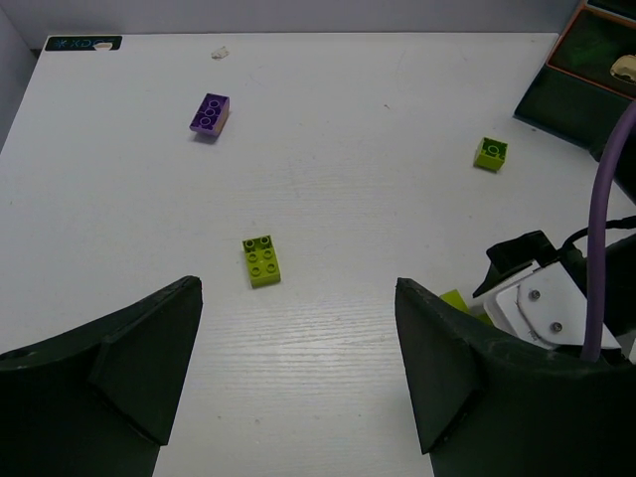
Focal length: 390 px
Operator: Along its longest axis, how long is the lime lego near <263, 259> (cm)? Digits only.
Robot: 5
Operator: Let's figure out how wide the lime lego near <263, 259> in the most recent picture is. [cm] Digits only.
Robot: 3
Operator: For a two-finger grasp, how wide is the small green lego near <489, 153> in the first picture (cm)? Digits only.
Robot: 4
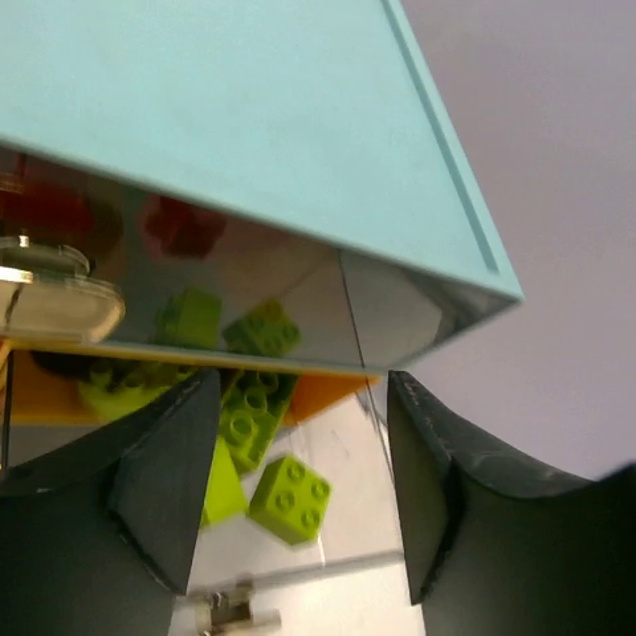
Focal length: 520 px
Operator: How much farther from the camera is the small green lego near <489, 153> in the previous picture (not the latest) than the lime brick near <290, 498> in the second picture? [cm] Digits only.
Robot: 24
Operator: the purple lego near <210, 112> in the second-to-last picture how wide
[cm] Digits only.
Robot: 4
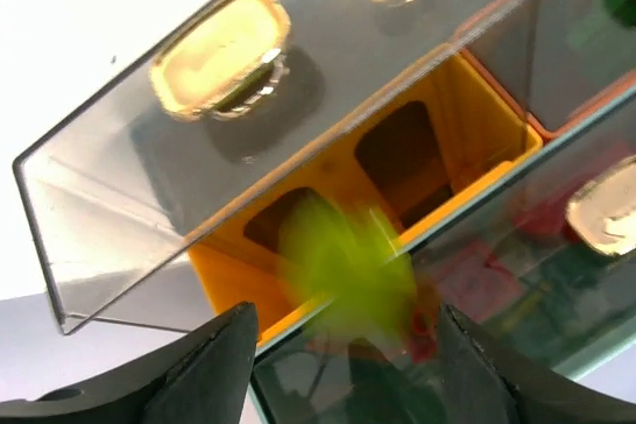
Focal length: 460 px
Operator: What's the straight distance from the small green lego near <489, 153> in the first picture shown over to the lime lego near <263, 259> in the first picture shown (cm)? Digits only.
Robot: 31
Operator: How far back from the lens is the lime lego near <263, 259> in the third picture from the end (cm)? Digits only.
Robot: 41
